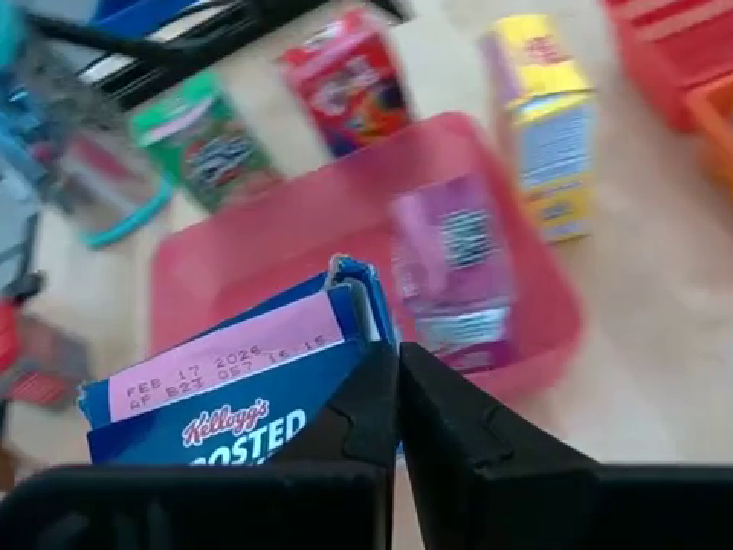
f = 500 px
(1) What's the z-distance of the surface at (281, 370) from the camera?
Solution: 11cm
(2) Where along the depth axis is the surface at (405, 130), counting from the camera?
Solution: 34cm
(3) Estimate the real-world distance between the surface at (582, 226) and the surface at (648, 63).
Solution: 12cm
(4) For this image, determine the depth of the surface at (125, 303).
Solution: 44cm
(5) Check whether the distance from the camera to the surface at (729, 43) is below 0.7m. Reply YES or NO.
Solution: YES
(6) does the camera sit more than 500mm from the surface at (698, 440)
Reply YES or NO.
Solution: NO
